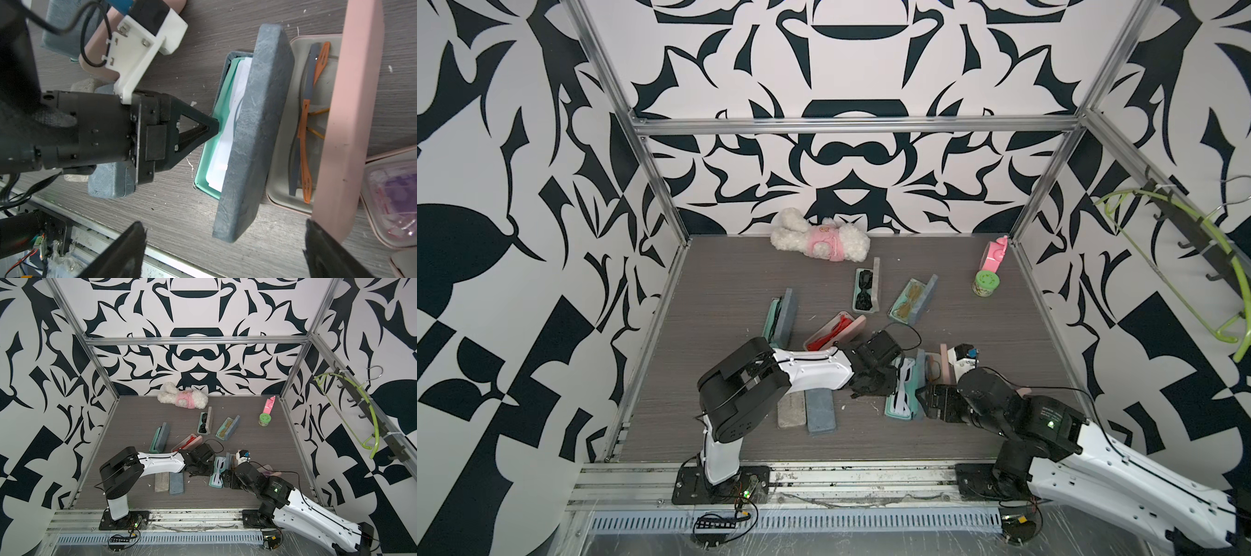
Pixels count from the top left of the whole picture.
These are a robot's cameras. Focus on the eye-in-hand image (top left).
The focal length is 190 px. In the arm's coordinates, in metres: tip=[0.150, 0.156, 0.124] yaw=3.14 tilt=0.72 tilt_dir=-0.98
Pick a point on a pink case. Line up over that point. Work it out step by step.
Pink case: at (350, 99)
Going straight down, the gripper lands at: (279, 186)
Gap right in the image: about 0.060 m
Gap up in the image: about 0.065 m
Image right, in the arm's axes = (cos(yaw), sin(yaw)) = (cos(3.14), sin(3.14)) = (-1.000, 0.002)
Image up, in the arm's axes = (-sin(yaw), cos(yaw)) = (-0.002, -1.000)
Move = gap right * image right + gap up * image up = 0.060 * (-1.000, 0.002) + 0.065 * (-0.002, -1.000) = (-0.060, -0.065) m
Target = tip + move = (0.150, 0.156) + (-0.060, -0.065) = (0.090, 0.091) m
Length of the move = sqrt((-0.060)^2 + (-0.065)^2) = 0.088 m
Already lined up (within 0.02 m)? 0.088 >= 0.02, so no
